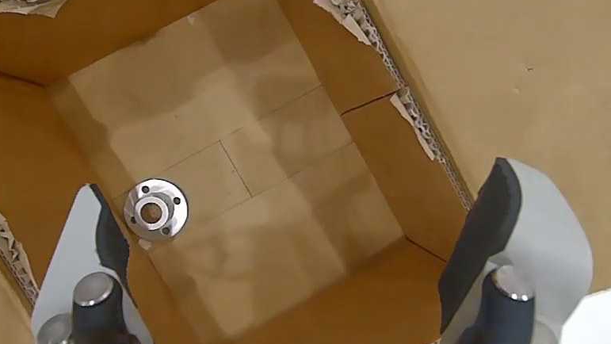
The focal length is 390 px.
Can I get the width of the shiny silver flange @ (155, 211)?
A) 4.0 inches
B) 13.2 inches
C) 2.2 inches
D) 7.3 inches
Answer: C) 2.2 inches
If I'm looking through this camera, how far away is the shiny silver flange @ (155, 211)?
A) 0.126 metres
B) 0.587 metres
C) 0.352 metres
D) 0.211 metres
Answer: C) 0.352 metres
